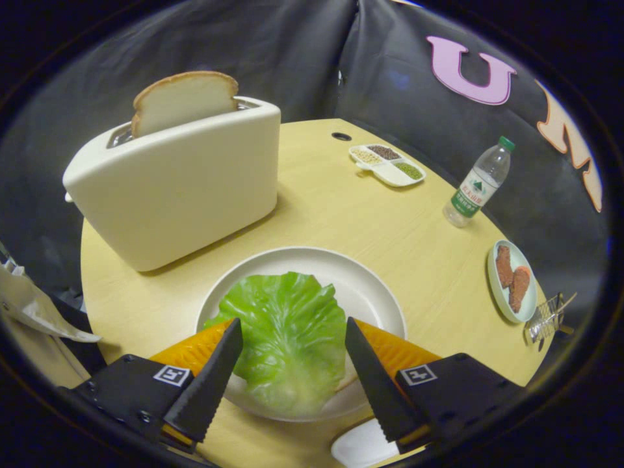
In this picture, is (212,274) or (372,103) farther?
(372,103)

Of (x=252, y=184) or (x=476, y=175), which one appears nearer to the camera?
(x=252, y=184)

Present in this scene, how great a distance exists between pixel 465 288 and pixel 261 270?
12.06 inches

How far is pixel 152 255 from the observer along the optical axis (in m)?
0.183

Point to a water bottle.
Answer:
(479,182)

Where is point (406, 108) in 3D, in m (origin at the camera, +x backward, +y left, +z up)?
(-0.538, -0.319, 0.482)

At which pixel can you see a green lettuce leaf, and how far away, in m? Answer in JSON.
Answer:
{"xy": [286, 335], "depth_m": 0.137}

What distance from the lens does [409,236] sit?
0.314 metres

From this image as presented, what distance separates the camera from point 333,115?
0.768 m

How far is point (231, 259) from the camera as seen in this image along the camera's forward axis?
9.59 inches

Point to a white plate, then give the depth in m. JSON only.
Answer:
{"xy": [364, 286], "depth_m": 0.222}

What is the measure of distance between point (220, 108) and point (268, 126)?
0.049m

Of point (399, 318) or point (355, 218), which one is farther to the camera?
point (355, 218)

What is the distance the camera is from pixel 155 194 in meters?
0.137

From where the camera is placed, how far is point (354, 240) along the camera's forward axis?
0.961 feet

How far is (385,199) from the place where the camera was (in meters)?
0.364

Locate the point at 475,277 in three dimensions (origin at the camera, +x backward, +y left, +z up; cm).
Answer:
(-28.2, -28.5, -8.3)

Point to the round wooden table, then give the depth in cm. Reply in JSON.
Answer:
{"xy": [426, 253], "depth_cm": 29.7}

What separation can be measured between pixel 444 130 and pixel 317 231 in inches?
23.00

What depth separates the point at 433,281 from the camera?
266 millimetres

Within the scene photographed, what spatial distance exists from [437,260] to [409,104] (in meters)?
0.596

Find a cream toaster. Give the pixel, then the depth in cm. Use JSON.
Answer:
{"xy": [179, 182], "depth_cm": 14.6}
